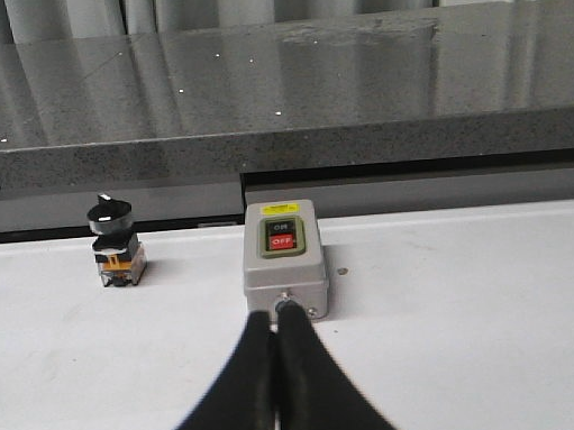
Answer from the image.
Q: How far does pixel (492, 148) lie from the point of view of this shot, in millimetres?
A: 497 mm.
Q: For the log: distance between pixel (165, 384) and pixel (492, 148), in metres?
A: 0.339 m.
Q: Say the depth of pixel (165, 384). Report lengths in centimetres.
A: 36.1 cm.
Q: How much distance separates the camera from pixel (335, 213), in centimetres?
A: 54.6 cm.
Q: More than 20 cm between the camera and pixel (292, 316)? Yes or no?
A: No.
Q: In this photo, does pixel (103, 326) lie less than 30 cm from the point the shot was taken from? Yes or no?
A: No.
